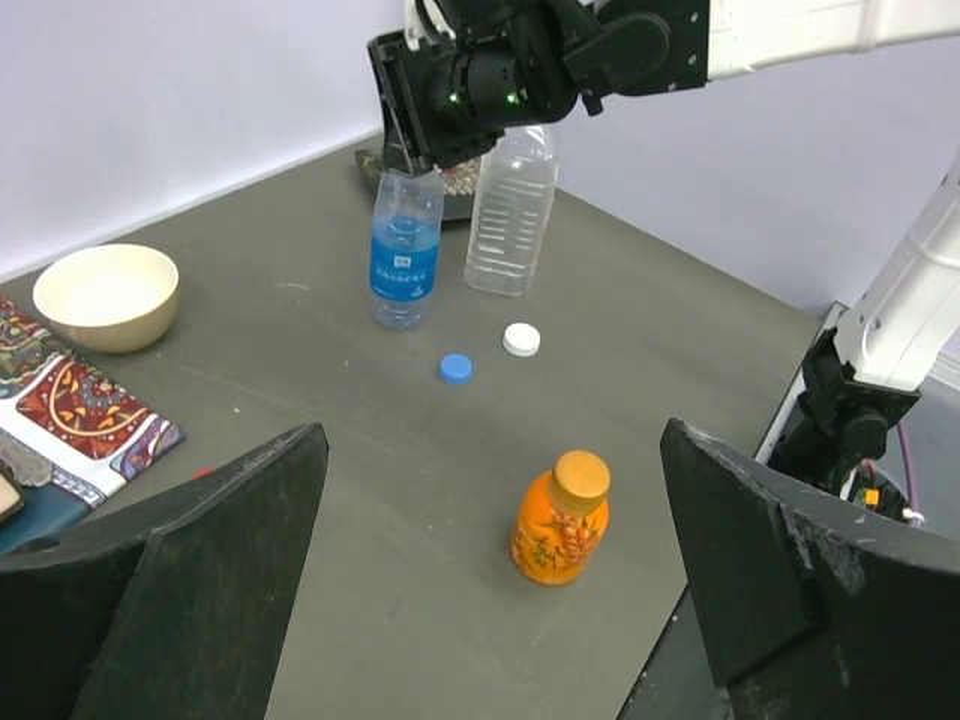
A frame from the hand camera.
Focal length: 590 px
How far apart are the fingertips and the short orange bottle located at [561, 524]?
=> 28.0cm
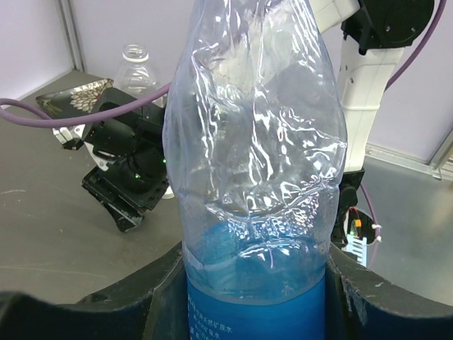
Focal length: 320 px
How far apart are the fingertips and the blue-tinted bottle located at [253, 163]?
=> 6.5cm
